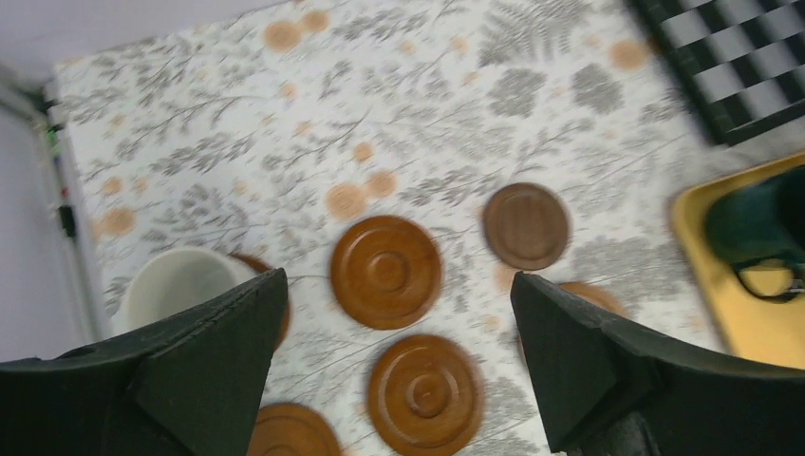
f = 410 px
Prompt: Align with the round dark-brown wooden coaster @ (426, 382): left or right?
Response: Right

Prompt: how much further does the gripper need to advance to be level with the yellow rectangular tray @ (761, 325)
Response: 10.7 centimeters

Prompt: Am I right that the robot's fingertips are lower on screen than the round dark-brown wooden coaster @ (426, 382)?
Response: No

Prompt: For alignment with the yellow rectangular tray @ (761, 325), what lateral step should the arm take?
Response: 35.8 centimeters right

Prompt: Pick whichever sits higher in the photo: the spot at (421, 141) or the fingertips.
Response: The spot at (421, 141)

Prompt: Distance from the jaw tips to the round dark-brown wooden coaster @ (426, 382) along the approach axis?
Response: 5.3 centimeters

